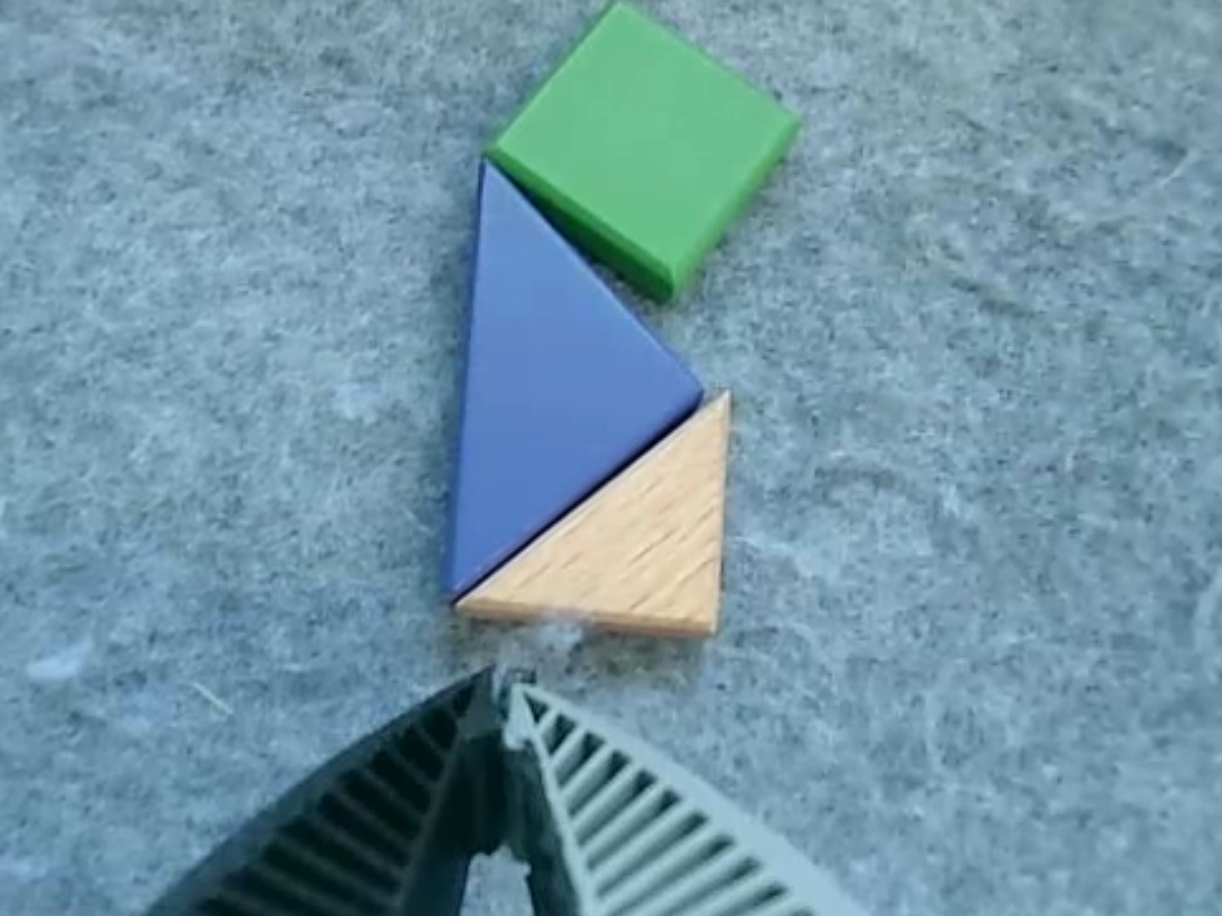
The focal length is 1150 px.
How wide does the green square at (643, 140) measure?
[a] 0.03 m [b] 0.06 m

a

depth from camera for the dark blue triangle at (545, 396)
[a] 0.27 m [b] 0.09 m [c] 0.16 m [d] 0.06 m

c

